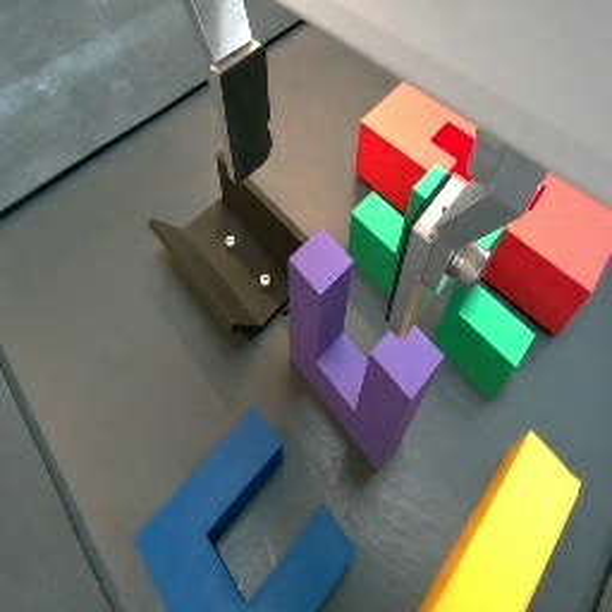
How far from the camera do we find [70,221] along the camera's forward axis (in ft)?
1.26

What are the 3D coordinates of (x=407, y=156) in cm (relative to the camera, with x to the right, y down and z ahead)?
(10.3, -10.6, 35.2)

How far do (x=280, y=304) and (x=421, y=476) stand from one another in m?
0.16

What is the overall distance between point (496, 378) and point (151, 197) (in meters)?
0.36

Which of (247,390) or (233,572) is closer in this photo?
(233,572)

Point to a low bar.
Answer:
(359, 352)

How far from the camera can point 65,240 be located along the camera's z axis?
37.5cm

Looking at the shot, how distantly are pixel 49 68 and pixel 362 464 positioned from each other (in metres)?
0.45

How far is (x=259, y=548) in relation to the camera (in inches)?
10.08

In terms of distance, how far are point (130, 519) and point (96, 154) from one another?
32.3cm

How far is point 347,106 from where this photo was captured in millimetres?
471

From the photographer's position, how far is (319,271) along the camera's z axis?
233 millimetres

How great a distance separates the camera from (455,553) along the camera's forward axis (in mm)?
240

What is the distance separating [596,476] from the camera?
0.912 feet

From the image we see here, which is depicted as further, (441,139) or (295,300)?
(441,139)

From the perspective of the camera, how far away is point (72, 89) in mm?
413

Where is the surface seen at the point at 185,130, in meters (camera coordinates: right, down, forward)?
(-0.138, -0.160, 0.450)
